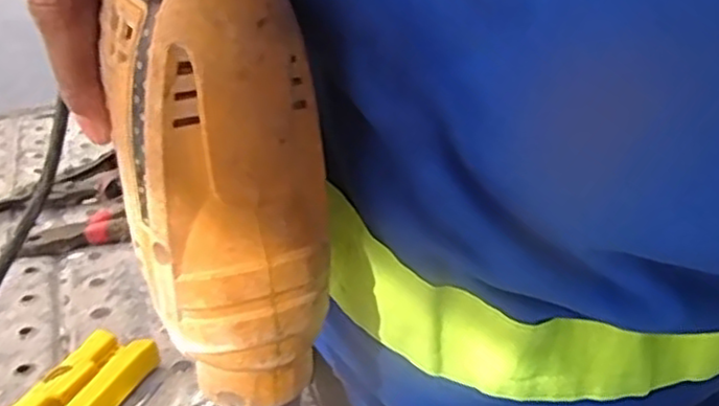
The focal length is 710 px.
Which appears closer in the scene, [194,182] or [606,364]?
[194,182]

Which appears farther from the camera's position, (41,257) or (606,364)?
(41,257)

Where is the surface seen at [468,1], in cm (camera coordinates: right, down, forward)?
(2.9, -5.3, 18.9)

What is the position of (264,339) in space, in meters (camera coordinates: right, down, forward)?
(-0.030, 0.045, 0.237)

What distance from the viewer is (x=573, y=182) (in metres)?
0.20

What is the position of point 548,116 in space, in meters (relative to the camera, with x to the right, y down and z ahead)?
(0.051, -0.023, 0.189)

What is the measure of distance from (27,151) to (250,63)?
0.83m

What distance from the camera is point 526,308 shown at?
24.6cm

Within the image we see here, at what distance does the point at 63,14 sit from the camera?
225 mm

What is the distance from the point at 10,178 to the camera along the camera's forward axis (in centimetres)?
88.0

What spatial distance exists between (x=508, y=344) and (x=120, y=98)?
0.15m

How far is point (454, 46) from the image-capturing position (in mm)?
200

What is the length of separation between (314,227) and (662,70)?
0.402 ft

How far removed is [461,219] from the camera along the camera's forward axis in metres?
0.23

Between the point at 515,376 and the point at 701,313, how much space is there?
0.246 feet

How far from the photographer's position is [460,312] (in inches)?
10.29

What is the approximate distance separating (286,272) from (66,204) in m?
0.61

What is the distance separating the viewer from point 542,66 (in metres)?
0.18

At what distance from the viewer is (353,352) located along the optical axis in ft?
1.02

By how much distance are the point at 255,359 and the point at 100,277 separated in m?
0.45

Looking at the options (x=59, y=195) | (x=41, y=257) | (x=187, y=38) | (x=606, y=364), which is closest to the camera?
(x=187, y=38)

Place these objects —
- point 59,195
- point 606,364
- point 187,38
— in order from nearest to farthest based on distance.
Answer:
point 187,38
point 606,364
point 59,195
